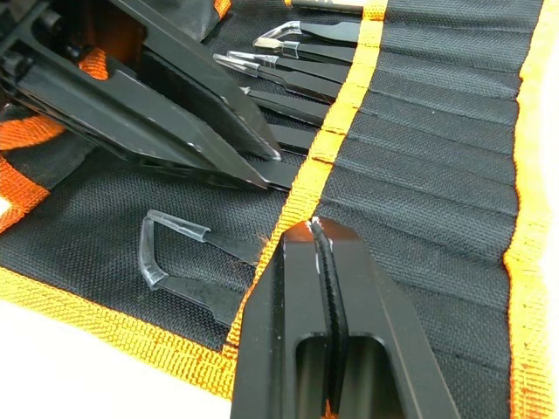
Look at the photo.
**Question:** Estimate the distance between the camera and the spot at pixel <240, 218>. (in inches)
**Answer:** 4.5 inches

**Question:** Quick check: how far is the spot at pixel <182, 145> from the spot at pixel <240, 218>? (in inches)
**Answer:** 1.2 inches

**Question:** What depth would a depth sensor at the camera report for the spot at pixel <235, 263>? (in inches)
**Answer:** 4.2 inches

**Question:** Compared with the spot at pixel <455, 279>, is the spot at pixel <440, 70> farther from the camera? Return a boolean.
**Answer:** true

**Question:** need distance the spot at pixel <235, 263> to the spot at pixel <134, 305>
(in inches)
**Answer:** 1.2 inches

